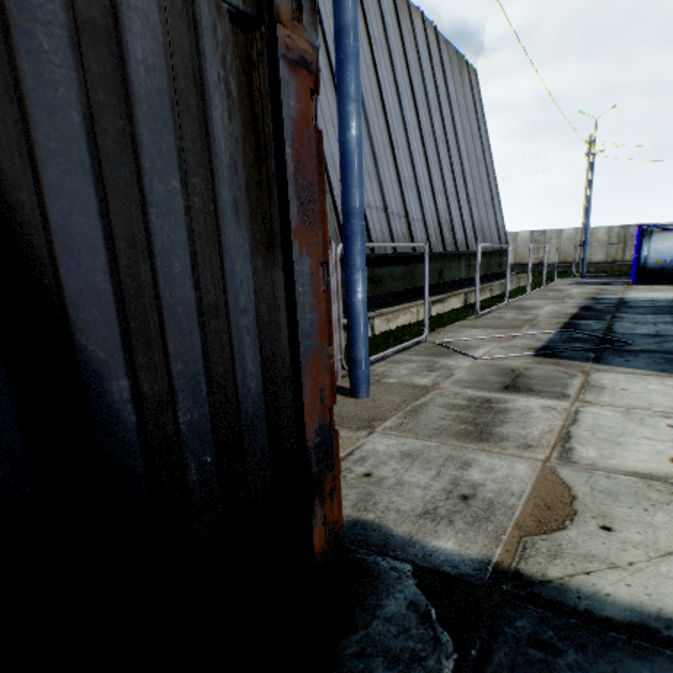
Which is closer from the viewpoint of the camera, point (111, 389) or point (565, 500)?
point (111, 389)

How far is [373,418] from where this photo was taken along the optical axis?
575 centimetres

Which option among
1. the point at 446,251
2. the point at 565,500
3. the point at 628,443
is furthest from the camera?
the point at 446,251

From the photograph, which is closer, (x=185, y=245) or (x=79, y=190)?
(x=79, y=190)

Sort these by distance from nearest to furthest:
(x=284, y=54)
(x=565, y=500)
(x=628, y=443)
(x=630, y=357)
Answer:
(x=284, y=54) < (x=565, y=500) < (x=628, y=443) < (x=630, y=357)

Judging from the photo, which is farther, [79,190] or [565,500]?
[565,500]

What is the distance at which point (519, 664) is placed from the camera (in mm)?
2092

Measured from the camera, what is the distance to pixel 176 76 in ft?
5.34

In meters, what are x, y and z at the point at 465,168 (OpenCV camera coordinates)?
(5.99, -7.64, 22.16)

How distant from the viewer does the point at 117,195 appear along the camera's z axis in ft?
4.79

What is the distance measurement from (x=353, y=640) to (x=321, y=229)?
2104 mm

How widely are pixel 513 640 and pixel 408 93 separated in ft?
61.2

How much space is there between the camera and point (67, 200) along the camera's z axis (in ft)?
4.34

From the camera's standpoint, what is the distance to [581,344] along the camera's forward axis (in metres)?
9.63

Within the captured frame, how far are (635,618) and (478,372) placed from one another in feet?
18.3

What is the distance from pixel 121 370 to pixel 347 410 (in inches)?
191

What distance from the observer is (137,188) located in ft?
4.97

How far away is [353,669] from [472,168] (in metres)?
24.0

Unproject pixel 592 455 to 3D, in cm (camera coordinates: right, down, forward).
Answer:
(251, 117, 436)

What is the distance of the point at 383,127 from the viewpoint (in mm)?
15508

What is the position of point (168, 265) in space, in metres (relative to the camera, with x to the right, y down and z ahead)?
(-0.55, -0.22, 1.59)

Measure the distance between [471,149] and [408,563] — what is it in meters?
23.8

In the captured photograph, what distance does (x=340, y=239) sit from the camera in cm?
1220
